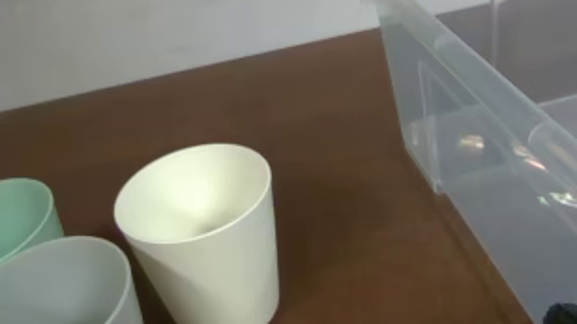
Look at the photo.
Estimate the distance between the camera and pixel (186, 85).
[A] 128.4 centimetres
[B] 40.3 centimetres
[C] 87.2 centimetres
[D] 59.3 centimetres
[D] 59.3 centimetres

please estimate depth for pixel (459, 287)
[A] 87.0 centimetres
[B] 53.4 centimetres
[C] 32.8 centimetres
[C] 32.8 centimetres

Let me know whether pixel (59, 111) is farther from the camera than 30 centimetres.
[A] No
[B] Yes
[B] Yes

distance camera pixel (221, 77)
[A] 233.6 centimetres
[B] 117.5 centimetres
[C] 59.1 centimetres
[D] 464.2 centimetres
[C] 59.1 centimetres

Find the distance between pixel (60, 47) and the camera.
[A] 59.1 centimetres
[B] 41.1 centimetres
[A] 59.1 centimetres

So is pixel (229, 265) further from the camera than 16 centimetres, would you say?
[A] Yes
[B] No
[A] Yes

Tell me the distance from the viewpoint to pixel (433, 47).
[A] 7.0 centimetres
[B] 3.5 centimetres
[C] 14.0 centimetres
[D] 28.1 centimetres
[D] 28.1 centimetres

How far apart are pixel (221, 77) and pixel (459, 287) in real space, point to point?
[A] 17.8 centimetres
[B] 34.0 centimetres
[C] 9.3 centimetres
[D] 64.9 centimetres
[B] 34.0 centimetres

